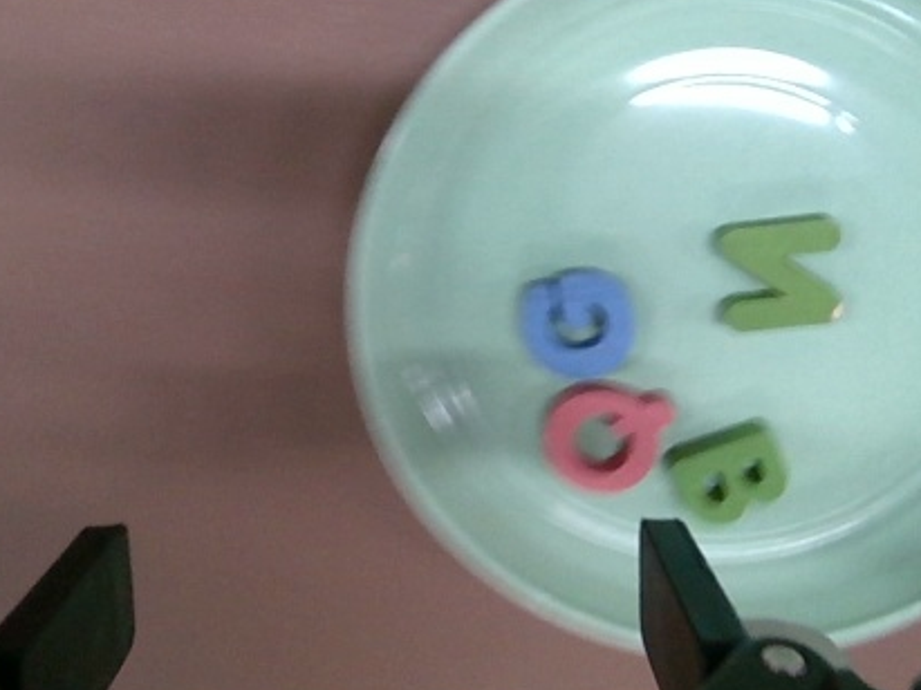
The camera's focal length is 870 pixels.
### Should the jaws be shifted right to match up with the small green letter at (x=792, y=296)? Reply YES or NO.
YES

### Should the jaws be shifted right to match up with the mint green plate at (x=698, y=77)? Reply YES or NO.
YES

